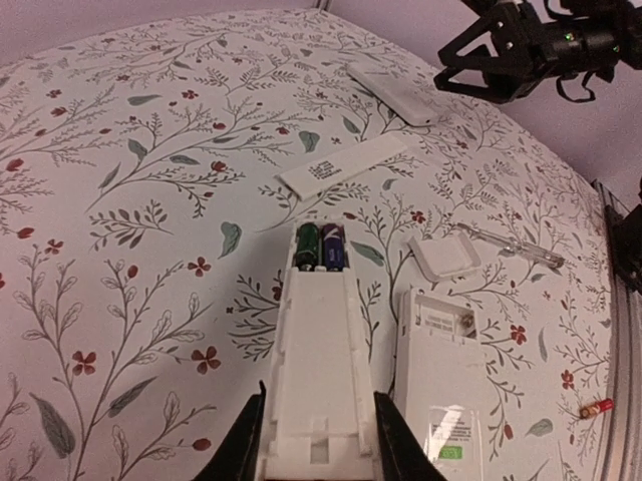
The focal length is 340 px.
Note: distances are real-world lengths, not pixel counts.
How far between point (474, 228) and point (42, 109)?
0.407 m

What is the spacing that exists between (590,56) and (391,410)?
355 millimetres

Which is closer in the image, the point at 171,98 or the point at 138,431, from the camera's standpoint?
the point at 138,431

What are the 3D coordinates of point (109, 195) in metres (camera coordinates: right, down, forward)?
(-0.136, -0.026, 0.196)

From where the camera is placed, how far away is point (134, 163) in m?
0.219

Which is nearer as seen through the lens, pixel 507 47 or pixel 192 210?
pixel 192 210

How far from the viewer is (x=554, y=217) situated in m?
0.352

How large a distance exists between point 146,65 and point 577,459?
1.743 ft

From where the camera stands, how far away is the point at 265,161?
0.843 feet

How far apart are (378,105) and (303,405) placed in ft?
1.204

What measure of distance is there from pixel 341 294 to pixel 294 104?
25.6cm

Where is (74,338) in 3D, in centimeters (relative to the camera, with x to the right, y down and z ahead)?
(-12.1, 5.1, 13.6)

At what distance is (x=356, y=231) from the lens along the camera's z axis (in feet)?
0.777

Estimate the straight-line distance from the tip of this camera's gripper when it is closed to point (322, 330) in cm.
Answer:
2.5

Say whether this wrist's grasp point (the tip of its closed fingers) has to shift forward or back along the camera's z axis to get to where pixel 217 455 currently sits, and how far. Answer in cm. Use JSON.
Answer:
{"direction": "back", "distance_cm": 3.2}

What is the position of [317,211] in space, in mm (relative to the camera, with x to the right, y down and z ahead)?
(0, -17, 239)

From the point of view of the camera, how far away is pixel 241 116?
288 millimetres

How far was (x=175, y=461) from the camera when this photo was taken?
4.67 inches

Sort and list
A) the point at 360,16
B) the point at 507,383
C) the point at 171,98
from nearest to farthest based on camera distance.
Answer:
the point at 507,383, the point at 171,98, the point at 360,16

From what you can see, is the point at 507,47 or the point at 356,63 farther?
the point at 356,63

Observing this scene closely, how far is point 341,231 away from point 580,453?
24.1cm

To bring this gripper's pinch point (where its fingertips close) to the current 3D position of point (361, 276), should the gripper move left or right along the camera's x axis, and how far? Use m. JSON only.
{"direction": "right", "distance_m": 0.027}

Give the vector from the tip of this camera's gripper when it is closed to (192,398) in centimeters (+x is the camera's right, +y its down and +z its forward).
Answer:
(-5.9, 2.4, 4.6)

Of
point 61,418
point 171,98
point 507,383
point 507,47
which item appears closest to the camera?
point 61,418

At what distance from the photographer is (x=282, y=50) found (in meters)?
0.417

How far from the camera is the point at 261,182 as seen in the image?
241mm

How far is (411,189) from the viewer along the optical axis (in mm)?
289
